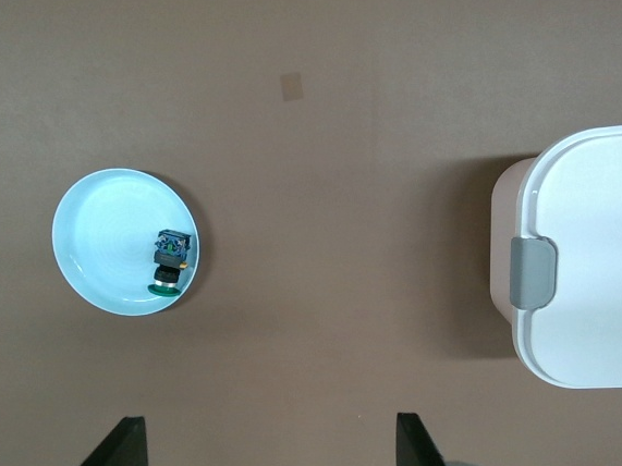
The distance from the gripper fingertips to the blue-green switch at [169, 262] is what? Use a full sentence.
The blue-green switch at [169, 262] sits 0.378 m from the gripper's fingertips.

how far r the fingers from the box at [593, 215]
Use a full sentence.
The box at [593, 215] is located 0.334 m from the end effector's fingertips.

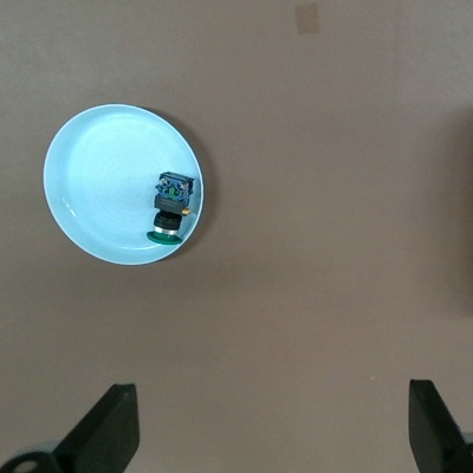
The distance from the gripper fingertips to the light blue plate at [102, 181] is what? Use a full sentence.
The light blue plate sits 0.447 m from the gripper's fingertips.

